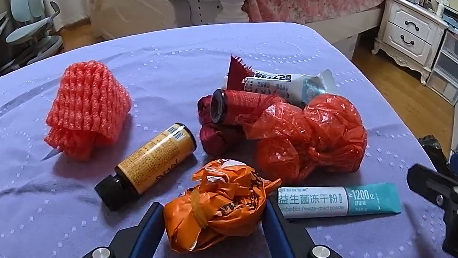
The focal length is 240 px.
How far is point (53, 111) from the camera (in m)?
0.146
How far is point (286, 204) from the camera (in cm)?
12.5
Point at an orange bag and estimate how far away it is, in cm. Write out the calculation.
Location: (228, 202)
Edge pixels: (191, 251), (240, 162)
Apparent span = √((240 − 191)² + (251 − 162)²) = 102 px
Real span ≈ 4.7 cm
Depth = focal length × real span / apparent span = 240 × 4.7 / 102 = 11.1 cm
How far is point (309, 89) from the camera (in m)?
0.180
